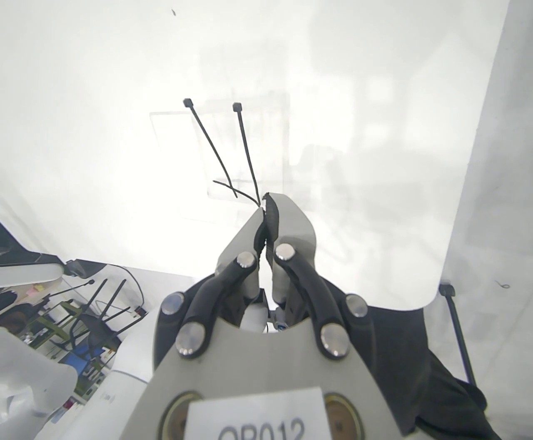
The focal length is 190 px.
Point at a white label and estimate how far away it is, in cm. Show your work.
Location: (295, 414)
Edges: (188, 413), (325, 413)
Span in the image = 325 - 188 = 137 px
Physical span ≈ 3.3 cm
Depth = focal length · physical span / span in the image = 190 · 3.3 / 137 = 4.6 cm
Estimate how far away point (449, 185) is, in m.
0.132
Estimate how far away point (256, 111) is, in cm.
15.4
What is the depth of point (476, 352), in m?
1.043
